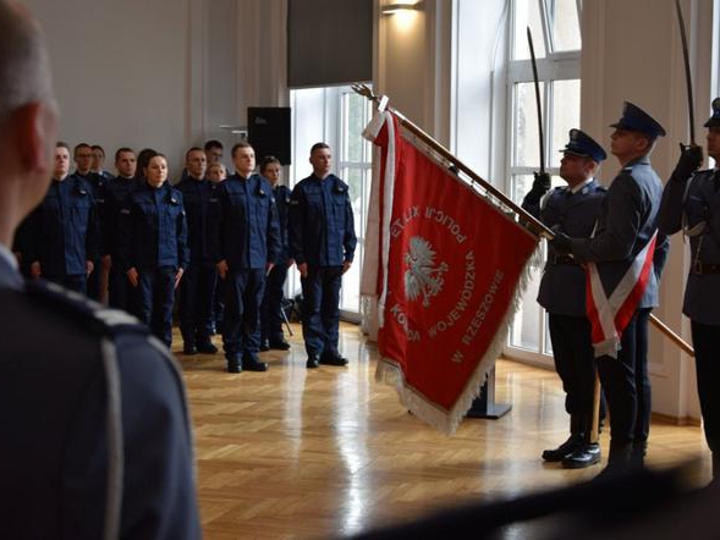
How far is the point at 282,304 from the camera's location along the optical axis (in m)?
9.74

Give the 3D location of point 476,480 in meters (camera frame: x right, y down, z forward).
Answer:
(0.49, 0.89, 4.81)

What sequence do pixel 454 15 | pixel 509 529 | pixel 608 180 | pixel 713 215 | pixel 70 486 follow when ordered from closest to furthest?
pixel 509 529 < pixel 70 486 < pixel 713 215 < pixel 608 180 < pixel 454 15

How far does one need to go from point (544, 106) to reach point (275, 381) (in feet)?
8.66

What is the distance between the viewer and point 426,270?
5.00 metres

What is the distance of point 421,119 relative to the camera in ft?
27.7

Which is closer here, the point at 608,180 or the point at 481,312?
the point at 481,312

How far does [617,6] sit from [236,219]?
2958 mm

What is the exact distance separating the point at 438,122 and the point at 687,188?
3894mm

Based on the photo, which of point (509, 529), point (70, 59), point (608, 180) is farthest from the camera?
point (70, 59)

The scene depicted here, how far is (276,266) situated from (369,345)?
3.11 ft

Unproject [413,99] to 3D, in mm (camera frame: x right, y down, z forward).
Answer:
(406, -1286, 8566)

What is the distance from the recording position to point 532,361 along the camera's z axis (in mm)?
7956

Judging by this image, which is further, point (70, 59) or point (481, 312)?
point (70, 59)

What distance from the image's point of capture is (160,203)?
8.06 metres

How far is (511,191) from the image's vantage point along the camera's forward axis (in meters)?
8.15

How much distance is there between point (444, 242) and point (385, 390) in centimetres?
211

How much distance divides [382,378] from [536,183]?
1.45m

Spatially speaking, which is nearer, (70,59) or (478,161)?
(478,161)

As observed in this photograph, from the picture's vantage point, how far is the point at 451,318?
498 cm

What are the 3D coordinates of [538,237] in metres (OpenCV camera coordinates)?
(0.78, -0.14, 4.97)

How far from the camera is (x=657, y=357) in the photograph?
613 centimetres

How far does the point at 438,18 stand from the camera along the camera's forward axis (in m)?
8.21
